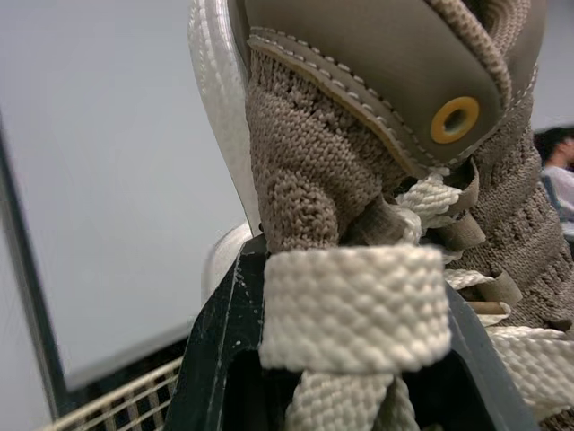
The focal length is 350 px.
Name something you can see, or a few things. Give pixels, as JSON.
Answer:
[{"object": "cream lace", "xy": [354, 305]}]

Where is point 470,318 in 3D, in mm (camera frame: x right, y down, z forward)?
(32, 19, 63)

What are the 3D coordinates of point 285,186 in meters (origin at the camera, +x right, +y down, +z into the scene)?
(-0.001, -0.004, 0.061)

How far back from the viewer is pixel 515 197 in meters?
0.10

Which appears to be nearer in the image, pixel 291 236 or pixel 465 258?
pixel 291 236

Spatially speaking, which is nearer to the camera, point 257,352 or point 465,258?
point 257,352

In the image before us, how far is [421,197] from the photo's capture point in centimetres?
7.7

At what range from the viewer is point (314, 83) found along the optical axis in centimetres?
6.2

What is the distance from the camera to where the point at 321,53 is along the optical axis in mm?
61

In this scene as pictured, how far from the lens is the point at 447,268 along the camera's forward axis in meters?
0.10

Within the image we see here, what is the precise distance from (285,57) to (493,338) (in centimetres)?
7.6

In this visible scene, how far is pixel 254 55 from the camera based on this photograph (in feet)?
0.23

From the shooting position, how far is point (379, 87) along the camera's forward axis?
0.06 m

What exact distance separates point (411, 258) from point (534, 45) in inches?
2.03

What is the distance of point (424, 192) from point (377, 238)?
19 mm

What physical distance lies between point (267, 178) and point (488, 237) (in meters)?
0.07

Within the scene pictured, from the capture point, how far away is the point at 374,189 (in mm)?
64
